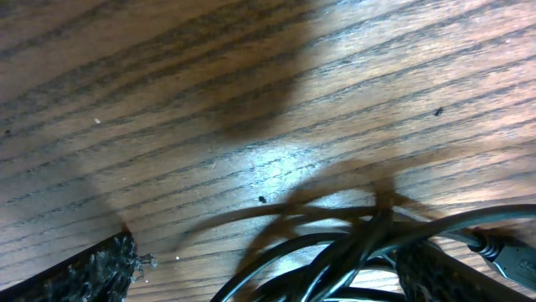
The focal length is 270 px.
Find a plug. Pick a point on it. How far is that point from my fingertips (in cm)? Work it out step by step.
Where the fingertips would meet: at (265, 247), depth ≈ 9.5 cm
Plug: at (508, 255), depth ≈ 10.7 cm
Forward = object depth − fingertip depth = 10.7 − 9.5 = 1.2 cm
Right of the fingertips ≈ 9.6 cm
Down from the fingertips ≈ 0.7 cm
Total distance = √(forward² + right² + down²) = √(1.2² + 9.6² + 0.7²) = 9.7 cm
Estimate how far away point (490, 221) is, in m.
0.097
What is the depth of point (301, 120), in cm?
7.6
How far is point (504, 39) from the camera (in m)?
0.069
